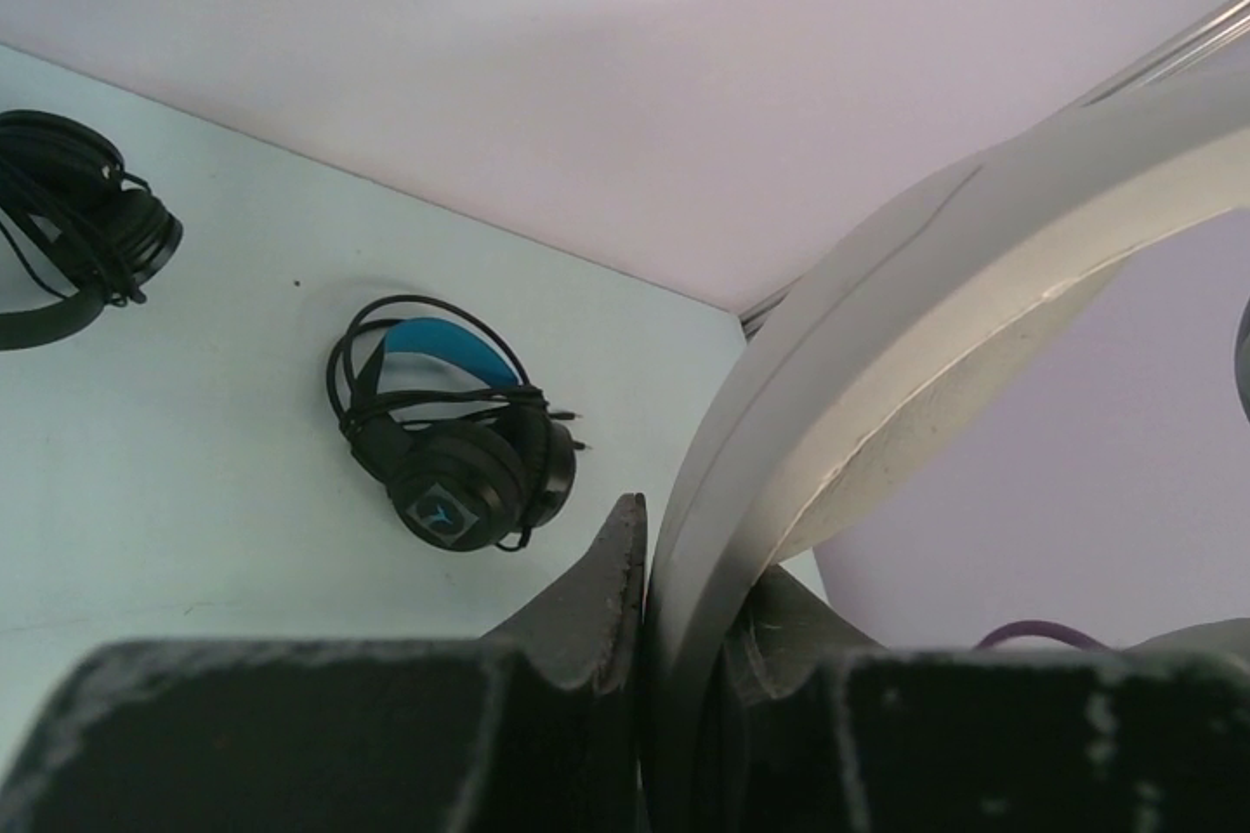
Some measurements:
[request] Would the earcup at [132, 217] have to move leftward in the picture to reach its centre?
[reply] No
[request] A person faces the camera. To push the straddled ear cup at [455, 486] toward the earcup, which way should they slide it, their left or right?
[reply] Right
